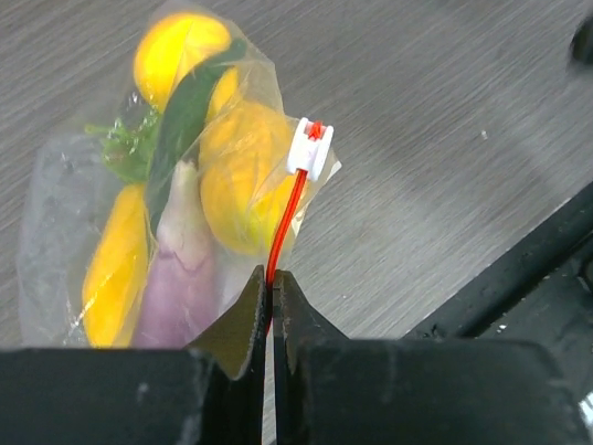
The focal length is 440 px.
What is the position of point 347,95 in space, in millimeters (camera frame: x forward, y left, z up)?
(374, -43, 109)

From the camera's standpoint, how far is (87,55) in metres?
0.34

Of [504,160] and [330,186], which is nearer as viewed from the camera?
[330,186]

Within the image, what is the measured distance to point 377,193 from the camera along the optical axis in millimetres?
373

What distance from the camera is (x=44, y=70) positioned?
33.2cm

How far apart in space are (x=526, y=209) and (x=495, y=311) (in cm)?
9.7

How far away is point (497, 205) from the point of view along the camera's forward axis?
392mm

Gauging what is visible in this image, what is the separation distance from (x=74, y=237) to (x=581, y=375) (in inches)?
17.68

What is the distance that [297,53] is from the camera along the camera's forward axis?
1.207ft

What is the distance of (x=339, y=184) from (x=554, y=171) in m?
0.21

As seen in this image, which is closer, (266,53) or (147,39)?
(147,39)

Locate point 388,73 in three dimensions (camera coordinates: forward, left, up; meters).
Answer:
(0.381, -0.080, 0.131)

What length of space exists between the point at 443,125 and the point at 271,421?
36.0cm

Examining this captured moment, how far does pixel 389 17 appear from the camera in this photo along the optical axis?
0.38m

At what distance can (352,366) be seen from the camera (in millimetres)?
33

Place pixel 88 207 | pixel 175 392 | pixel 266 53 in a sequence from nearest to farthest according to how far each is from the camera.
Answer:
pixel 175 392 < pixel 88 207 < pixel 266 53

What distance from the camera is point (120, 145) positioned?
329 millimetres
